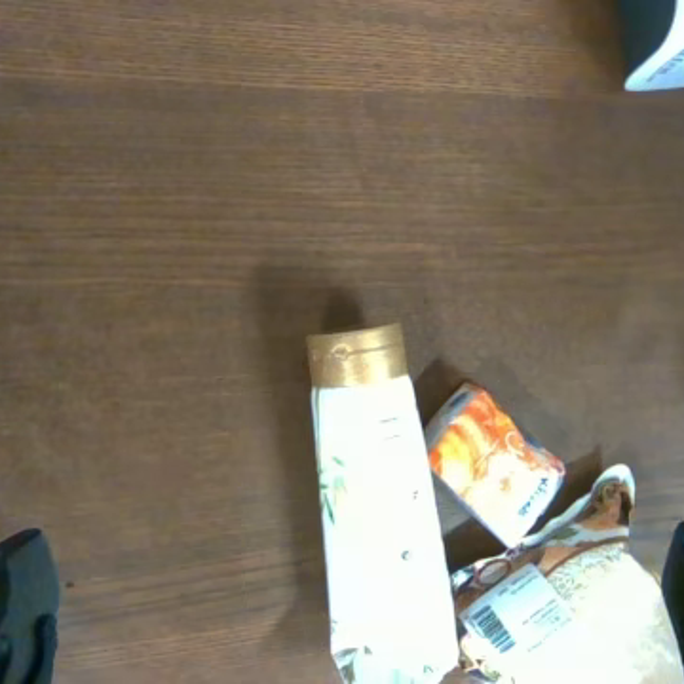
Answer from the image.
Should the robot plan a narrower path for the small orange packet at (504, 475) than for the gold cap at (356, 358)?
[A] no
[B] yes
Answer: [A] no
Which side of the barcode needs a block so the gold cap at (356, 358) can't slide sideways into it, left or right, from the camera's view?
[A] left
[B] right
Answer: [A] left
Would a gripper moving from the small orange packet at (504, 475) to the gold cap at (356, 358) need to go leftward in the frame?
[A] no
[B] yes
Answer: [B] yes
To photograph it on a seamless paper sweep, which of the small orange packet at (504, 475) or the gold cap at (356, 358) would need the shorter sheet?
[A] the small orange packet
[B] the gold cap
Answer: [B] the gold cap
